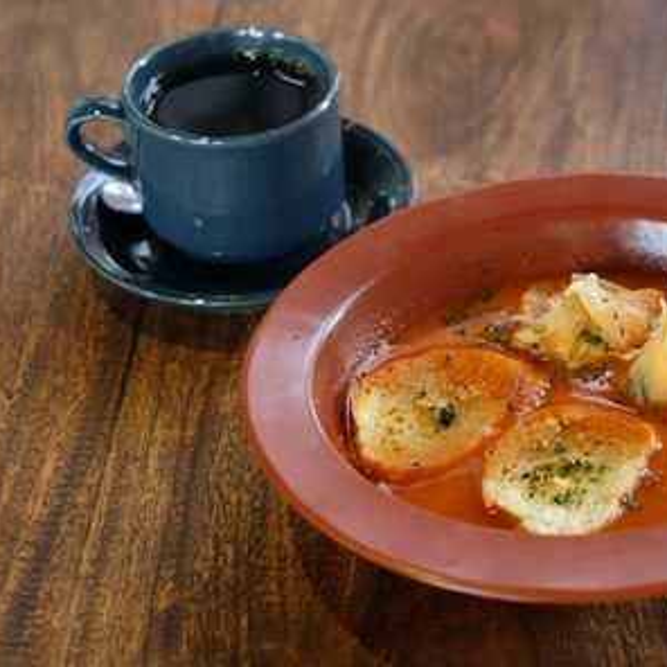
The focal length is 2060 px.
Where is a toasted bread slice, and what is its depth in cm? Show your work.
Location: (438, 406)
Edge pixels: (354, 442), (535, 370)
Size in pixels = sqrt((535 - 354)^2 + (442 - 370)^2) = 195 px
Real size ≈ 7.0 cm
Depth = focal length * real size / size in pixels = 2060 * 7.0 / 195 = 73.9 cm
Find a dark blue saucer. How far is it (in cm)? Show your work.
Location: (242, 280)
Edge pixels: (93, 267), (413, 190)
Size in pixels = sqrt((413 - 93)^2 + (267 - 190)^2) = 329 px
Real size ≈ 14.0 cm
Depth = focal length * real size / size in pixels = 2060 * 14.0 / 329 = 87.7 cm
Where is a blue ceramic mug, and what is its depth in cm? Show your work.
Location: (226, 167)
Edge pixels: (68, 116), (343, 185)
Size in pixels = sqrt((343 - 68)^2 + (185 - 116)^2) = 284 px
Real size ≈ 11.7 cm
Depth = focal length * real size / size in pixels = 2060 * 11.7 / 284 = 84.9 cm
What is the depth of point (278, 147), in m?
0.831
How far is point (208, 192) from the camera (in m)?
0.837
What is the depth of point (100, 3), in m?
1.090
